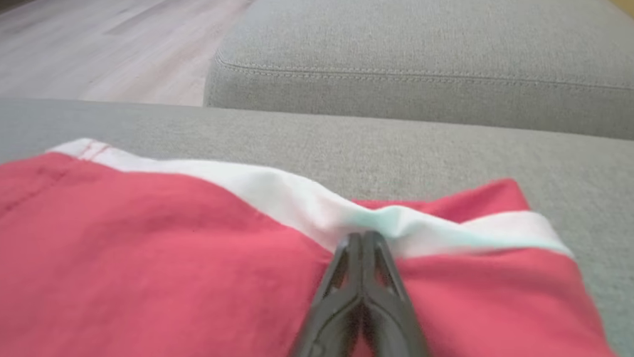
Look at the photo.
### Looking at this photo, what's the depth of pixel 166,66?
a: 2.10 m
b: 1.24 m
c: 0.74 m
b

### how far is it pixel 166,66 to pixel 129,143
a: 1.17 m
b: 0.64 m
a

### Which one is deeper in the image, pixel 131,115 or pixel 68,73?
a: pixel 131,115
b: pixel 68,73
b

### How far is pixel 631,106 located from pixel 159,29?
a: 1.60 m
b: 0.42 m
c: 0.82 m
a

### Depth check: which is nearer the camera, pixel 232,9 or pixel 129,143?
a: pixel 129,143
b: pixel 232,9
a

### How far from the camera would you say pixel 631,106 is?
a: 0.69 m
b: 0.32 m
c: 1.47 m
b

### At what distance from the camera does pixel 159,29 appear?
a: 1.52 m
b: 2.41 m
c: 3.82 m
a

